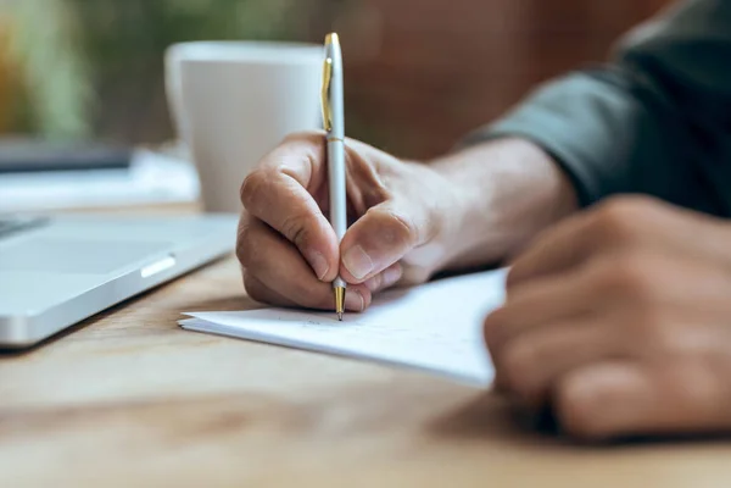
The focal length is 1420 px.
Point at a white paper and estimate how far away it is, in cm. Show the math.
Position in the image: (386, 328)
Opposite edges: (187, 328), (481, 328)
Span in the image = 481 − 187 = 294 px
Real span ≈ 12.7 cm
Distance = focal length × real span ÷ span in the image = 1420 × 12.7 ÷ 294 = 61.3 cm
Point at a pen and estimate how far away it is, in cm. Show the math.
Position in the image: (336, 150)
Opposite edges: (331, 33), (341, 319)
Span in the image = √((341 − 331)² + (319 − 33)²) = 286 px
Real span ≈ 13.0 cm
Distance = focal length × real span ÷ span in the image = 1420 × 13.0 ÷ 286 = 64.5 cm
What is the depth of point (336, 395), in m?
0.535
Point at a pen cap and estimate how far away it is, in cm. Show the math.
Position in the image: (335, 87)
Opposite edges: (333, 33), (336, 138)
Span in the image = √((336 − 333)² + (138 − 33)²) = 105 px
Real span ≈ 4.8 cm
Distance = focal length × real span ÷ span in the image = 1420 × 4.8 ÷ 105 = 64.9 cm
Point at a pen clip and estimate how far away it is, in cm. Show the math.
Position in the image: (327, 94)
Opposite edges: (328, 57), (328, 131)
Span in the image = 131 − 57 = 74 px
Real span ≈ 3.3 cm
Distance = focal length × real span ÷ span in the image = 1420 × 3.3 ÷ 74 = 63.3 cm
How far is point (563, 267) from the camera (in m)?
0.516
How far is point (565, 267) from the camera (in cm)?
51.5
